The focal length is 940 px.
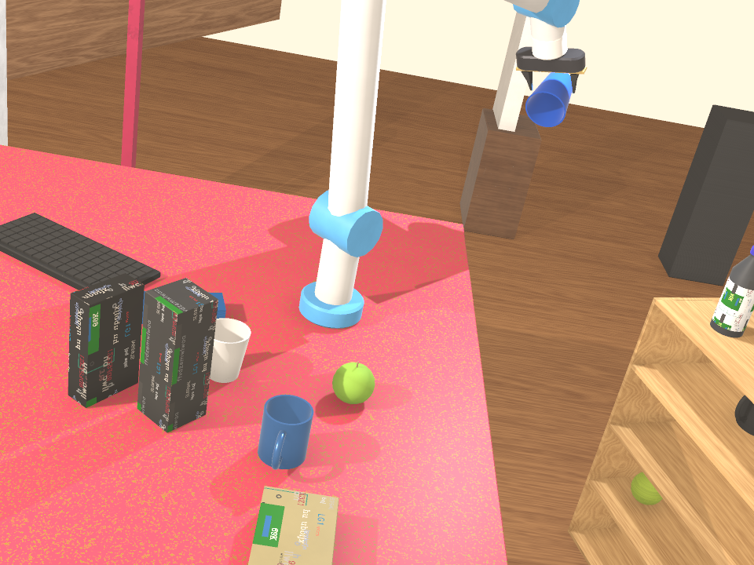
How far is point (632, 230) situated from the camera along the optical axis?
4158 millimetres

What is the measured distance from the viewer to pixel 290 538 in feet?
3.615

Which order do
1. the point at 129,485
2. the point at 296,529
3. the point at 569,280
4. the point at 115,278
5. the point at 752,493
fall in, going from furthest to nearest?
1. the point at 569,280
2. the point at 752,493
3. the point at 115,278
4. the point at 129,485
5. the point at 296,529

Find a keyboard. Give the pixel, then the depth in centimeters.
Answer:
(67, 253), 162.8 centimeters

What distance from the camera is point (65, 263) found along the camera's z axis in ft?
5.252

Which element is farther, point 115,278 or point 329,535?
point 115,278

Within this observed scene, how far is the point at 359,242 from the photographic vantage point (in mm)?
1533

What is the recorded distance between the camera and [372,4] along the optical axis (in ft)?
4.349

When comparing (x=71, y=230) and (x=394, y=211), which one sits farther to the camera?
(x=394, y=211)

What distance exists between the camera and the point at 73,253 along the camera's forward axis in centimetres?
163.1

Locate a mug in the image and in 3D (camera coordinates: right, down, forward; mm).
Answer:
(284,437), at (-120, 202, 1226)

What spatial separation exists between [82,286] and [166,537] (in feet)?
1.884

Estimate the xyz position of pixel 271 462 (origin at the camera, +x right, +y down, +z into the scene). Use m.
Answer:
(-0.142, 0.242, 1.265)

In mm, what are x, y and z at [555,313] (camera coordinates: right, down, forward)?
(638, 111, 3360)

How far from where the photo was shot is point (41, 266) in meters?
1.587

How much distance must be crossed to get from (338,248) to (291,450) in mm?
409

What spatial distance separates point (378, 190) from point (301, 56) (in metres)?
1.879

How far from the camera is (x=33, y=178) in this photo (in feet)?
6.217

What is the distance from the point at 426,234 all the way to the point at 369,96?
622 mm
